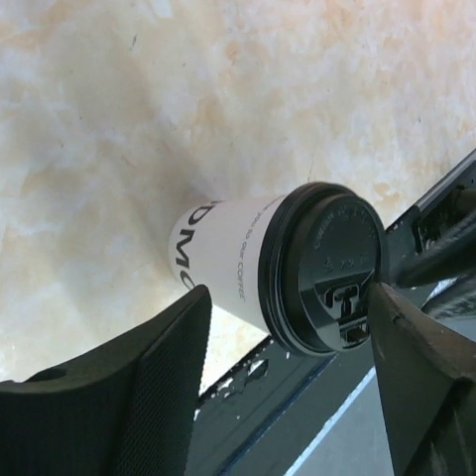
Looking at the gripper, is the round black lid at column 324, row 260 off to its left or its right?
Right
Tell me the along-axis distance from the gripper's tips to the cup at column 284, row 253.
3.8 cm
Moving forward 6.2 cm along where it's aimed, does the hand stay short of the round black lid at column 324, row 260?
Nope
